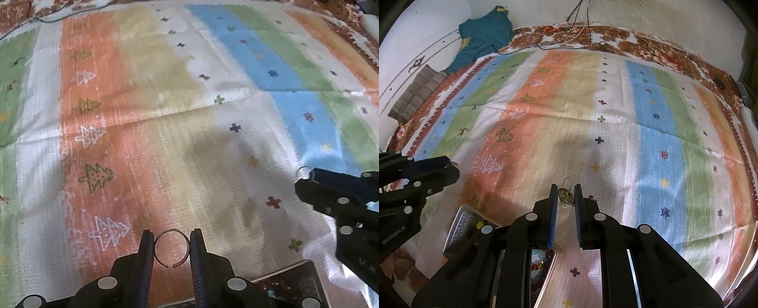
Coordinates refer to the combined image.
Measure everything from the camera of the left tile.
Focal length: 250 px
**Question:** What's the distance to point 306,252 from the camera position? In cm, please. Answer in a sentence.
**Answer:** The distance between the lens and point 306,252 is 23.2 cm.

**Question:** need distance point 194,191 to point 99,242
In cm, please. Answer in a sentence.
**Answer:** The distance separating point 194,191 and point 99,242 is roughly 11.8 cm.

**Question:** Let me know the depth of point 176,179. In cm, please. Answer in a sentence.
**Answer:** Relative to the camera, point 176,179 sits at a depth of 27.9 cm.

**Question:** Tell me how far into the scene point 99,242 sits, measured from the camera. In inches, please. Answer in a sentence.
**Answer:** Point 99,242 has a depth from the camera of 8.7 in.

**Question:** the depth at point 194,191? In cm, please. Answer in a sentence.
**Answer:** Point 194,191 lies at roughly 27.4 cm from the camera.

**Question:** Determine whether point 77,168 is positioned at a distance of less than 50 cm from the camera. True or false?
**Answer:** true

